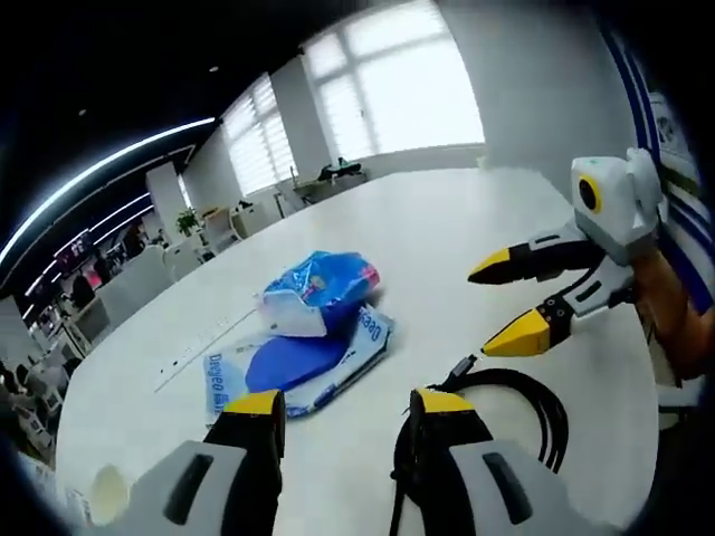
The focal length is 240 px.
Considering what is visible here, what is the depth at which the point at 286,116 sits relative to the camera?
2.494m

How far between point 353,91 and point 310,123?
74.2 centimetres

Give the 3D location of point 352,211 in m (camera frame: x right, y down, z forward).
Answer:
(-0.002, -0.260, 0.819)

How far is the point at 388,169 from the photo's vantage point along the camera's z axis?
2.154 metres

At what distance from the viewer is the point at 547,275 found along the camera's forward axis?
143mm

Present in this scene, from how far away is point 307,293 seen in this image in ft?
0.814

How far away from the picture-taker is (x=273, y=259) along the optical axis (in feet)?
1.905

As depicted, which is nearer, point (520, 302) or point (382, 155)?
point (520, 302)

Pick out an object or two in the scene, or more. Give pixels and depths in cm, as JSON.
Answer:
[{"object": "white counter", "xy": [447, 223], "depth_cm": 50.1}]

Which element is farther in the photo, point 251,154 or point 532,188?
point 251,154

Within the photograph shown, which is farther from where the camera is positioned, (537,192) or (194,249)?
(194,249)

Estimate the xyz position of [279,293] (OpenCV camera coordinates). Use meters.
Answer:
(-0.077, 0.009, 0.241)

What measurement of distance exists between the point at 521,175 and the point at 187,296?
1.520 m

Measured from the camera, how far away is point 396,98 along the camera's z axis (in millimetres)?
1696

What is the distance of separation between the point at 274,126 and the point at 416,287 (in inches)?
141.78

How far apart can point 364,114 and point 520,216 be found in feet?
7.219

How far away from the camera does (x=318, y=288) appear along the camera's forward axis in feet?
0.856

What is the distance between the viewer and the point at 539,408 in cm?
12.2
